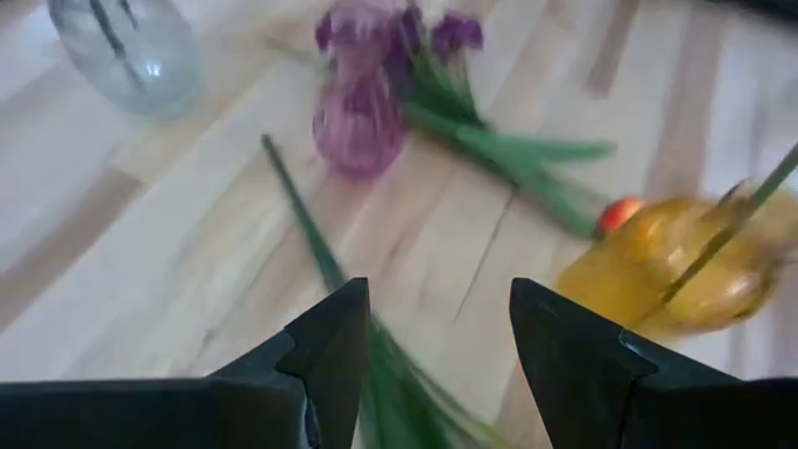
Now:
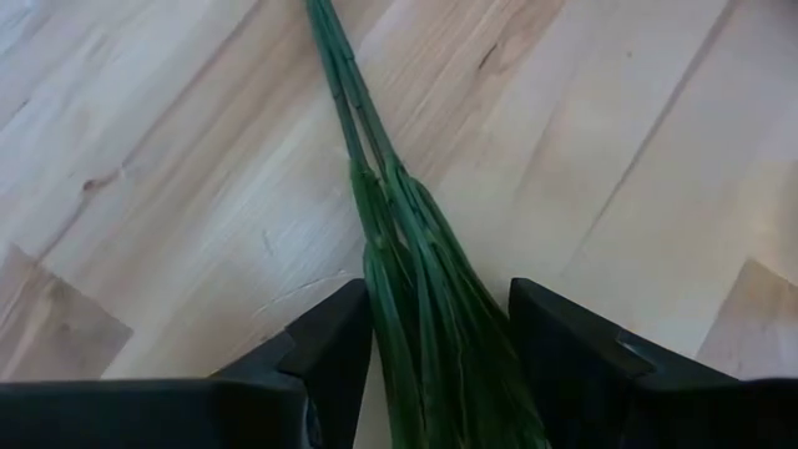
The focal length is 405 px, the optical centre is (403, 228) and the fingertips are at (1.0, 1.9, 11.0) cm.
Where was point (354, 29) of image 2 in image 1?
[332, 246]
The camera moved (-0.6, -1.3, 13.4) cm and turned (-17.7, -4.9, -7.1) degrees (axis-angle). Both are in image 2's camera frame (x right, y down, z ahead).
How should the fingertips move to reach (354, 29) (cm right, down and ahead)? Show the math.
Match in image 1: (332, 246)
Lens distortion: small
Without the rotation = (332, 246) rotated by (17.7, 4.9, 7.1) degrees = (372, 112)
Disparity in y = 112 - 29 = 83 px
Pixels from centre = 112 - 228 = -116 px
Depth = (focal length * move down - pixels from centre * move ahead) / disparity = (405 * (-1.3) - (-116) * 13.4) / 83 = (-526.5 - (-1554.4)) / 83 = 1027.9 / 83 = 12.4 cm
Right of the camera = (x - centre x) * depth / focal length = (354 - 403) * 12.4 / 405 = -1.5 cm
Down from the camera = (y - centre y) * depth / focal length = (29 - 228) * 12.4 / 405 = -6.1 cm
Offset = (right, down, depth) - fingertips = (-1.5, -6.1, 12.4) - (1.0, 1.9, 11.0) = (-2.5, -8.0, 1.4) cm
Between the fingers? no
